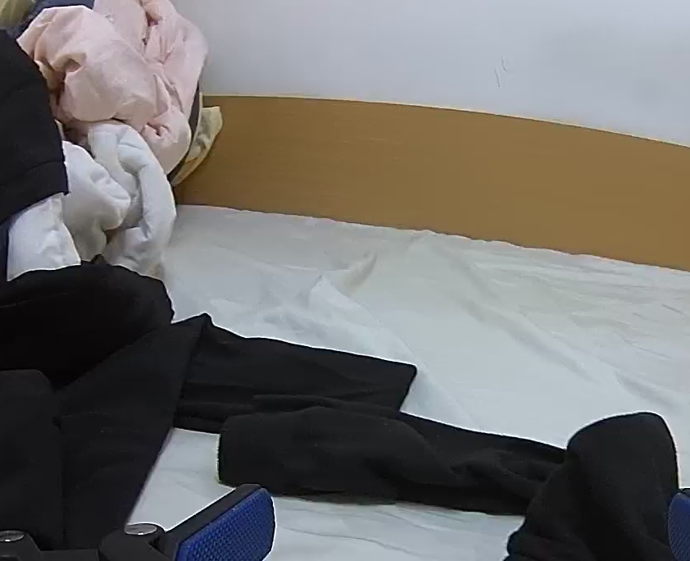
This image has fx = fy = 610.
For the spot at (346, 344) versus the bed located at (626, 335), closer to the camera is the spot at (346, 344).
For the spot at (574, 276) versus the spot at (273, 57), closer to the camera is the spot at (574, 276).
For the spot at (234, 291) versus the spot at (427, 38), closer to the camera is the spot at (234, 291).
